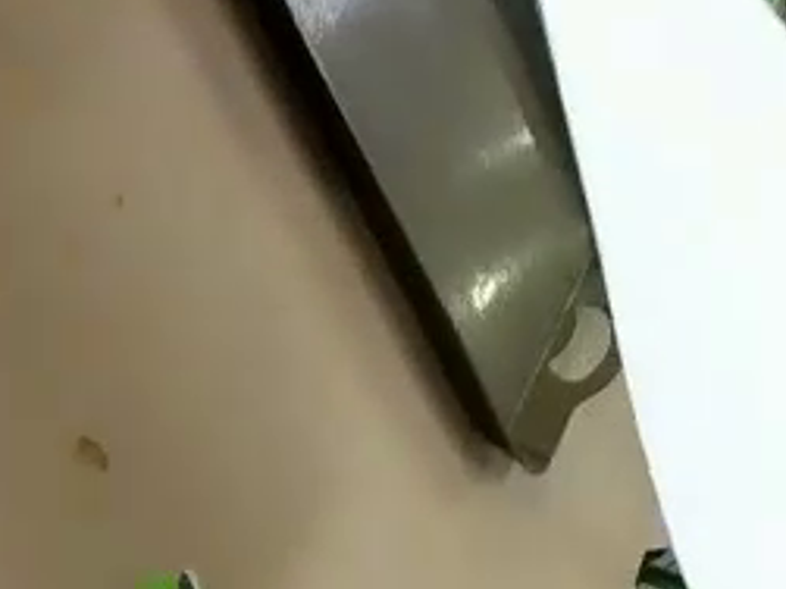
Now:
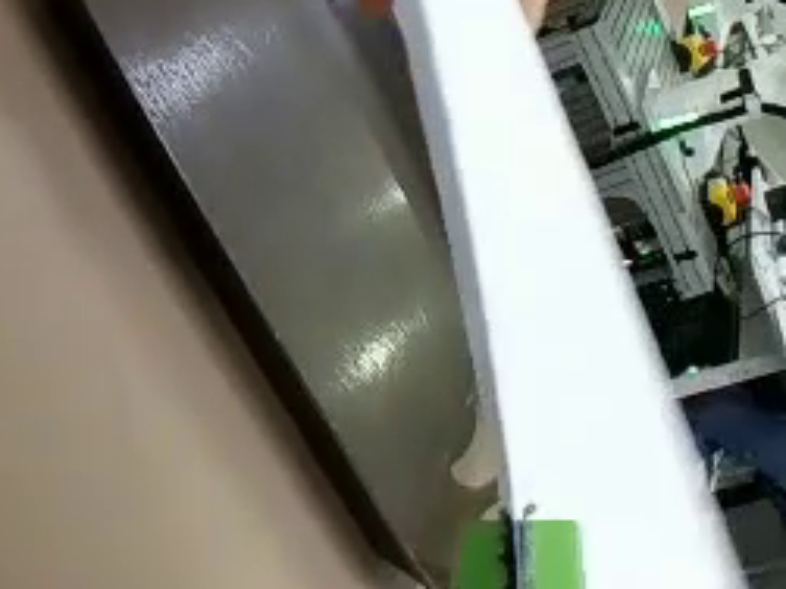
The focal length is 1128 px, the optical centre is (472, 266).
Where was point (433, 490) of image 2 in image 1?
[532, 382]
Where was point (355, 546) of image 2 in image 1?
[459, 427]
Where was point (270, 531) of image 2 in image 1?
[382, 396]
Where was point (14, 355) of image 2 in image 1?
[158, 207]
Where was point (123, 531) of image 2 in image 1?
[248, 376]
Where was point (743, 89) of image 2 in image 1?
out of view
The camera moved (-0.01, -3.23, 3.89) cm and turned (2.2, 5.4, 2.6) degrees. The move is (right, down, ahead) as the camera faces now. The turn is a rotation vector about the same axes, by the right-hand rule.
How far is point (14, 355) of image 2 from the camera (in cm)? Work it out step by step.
Match in image 1: (158, 207)
Lens distortion: too large to triangulate
Estimated depth: about 38.7 cm
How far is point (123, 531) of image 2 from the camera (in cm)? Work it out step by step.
Match in image 1: (248, 376)
Lens distortion: too large to triangulate
Estimated depth: about 41.2 cm
